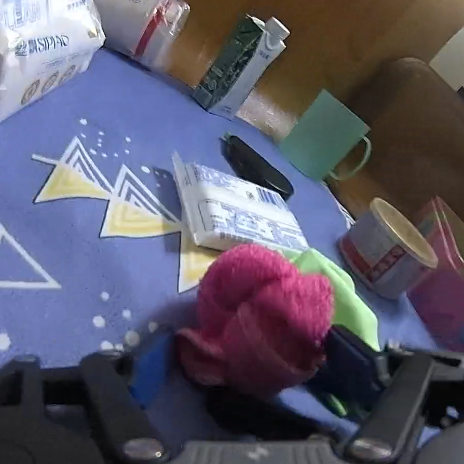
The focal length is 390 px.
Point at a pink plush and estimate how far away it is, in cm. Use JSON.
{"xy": [263, 314], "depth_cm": 13.1}
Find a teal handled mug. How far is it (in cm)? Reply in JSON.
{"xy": [329, 129], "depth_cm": 44.6}
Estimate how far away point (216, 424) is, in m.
0.137
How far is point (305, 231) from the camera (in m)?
0.319
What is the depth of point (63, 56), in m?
0.192
